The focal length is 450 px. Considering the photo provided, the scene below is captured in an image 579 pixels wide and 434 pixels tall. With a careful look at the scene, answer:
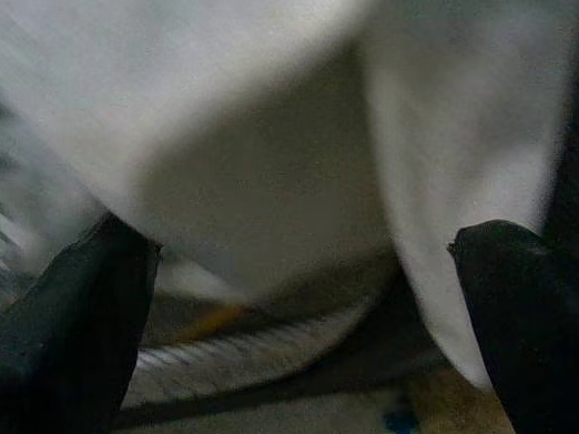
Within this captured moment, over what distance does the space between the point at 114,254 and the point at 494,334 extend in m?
0.070

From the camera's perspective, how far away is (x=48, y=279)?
0.217ft

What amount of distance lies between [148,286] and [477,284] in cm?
6.5

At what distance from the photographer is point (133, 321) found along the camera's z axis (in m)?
0.083

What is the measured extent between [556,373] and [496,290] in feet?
0.062

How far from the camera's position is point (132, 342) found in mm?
84

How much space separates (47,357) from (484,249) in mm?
77

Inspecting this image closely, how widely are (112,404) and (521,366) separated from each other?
2.74 inches

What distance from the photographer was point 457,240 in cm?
10.4

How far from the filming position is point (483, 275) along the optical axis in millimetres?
90

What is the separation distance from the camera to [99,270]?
0.069 meters

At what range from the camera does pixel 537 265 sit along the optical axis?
0.075 m

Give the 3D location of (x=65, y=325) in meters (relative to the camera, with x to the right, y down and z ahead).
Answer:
(-0.030, 0.015, 0.060)

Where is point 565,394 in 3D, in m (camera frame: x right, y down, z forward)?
(0.040, 0.026, 0.068)

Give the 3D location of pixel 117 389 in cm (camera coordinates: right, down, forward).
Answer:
(-3.0, 3.0, 7.8)

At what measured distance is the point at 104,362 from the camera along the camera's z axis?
0.072 meters

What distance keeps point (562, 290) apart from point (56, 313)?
0.073 m

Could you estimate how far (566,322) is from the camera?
2.62 inches
